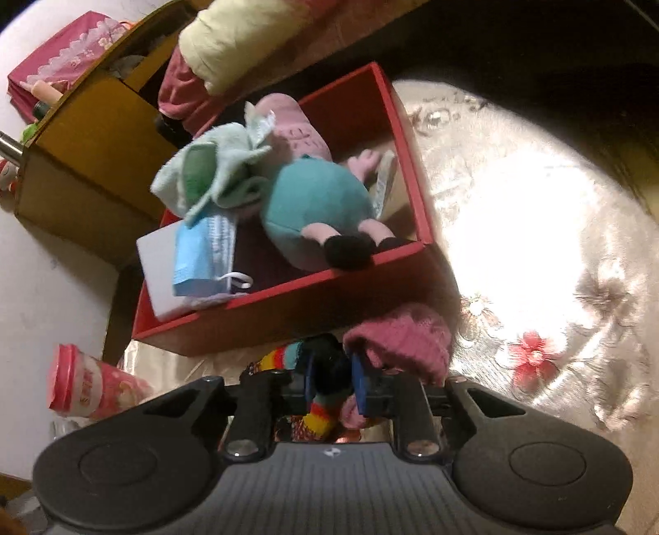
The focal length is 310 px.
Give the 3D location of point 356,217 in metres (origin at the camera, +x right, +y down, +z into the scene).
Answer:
(0.014, -0.041, 0.178)

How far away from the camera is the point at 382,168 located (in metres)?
0.19

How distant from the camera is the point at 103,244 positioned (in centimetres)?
83.2

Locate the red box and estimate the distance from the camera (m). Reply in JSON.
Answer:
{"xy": [288, 313], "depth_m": 0.185}

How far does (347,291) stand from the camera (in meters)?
0.16

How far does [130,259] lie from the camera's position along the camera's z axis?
92.5 cm

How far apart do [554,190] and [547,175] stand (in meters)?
0.01

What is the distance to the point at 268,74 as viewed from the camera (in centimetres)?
32.7

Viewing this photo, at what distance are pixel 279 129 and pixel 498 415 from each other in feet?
0.74

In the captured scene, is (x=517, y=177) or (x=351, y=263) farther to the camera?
(x=517, y=177)

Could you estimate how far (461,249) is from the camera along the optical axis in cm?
18.4

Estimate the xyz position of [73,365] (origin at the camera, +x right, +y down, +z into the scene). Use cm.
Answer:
(-25.2, 7.6, 21.1)

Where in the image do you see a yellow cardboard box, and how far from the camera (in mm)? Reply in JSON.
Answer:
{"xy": [82, 165], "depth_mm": 525}

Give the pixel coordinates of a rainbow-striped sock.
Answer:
(317, 416)

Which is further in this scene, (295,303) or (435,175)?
(435,175)

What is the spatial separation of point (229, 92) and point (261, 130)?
0.837 ft

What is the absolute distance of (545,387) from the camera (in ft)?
0.42

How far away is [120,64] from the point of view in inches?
24.08

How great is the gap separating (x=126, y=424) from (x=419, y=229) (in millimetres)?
125

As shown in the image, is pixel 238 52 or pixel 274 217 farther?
pixel 238 52
